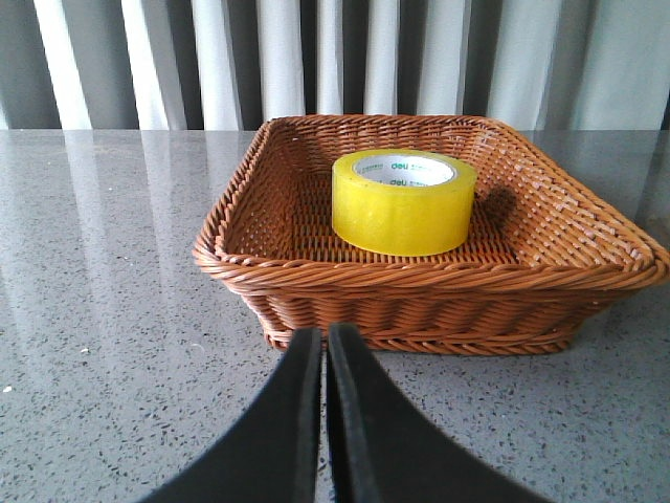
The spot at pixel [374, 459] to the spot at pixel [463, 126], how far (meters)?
0.506

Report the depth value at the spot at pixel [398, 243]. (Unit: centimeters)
37.7

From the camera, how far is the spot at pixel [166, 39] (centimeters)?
71.6

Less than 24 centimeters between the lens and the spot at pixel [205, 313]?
no

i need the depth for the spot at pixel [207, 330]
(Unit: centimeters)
31.8

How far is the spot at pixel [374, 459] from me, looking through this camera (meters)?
0.065

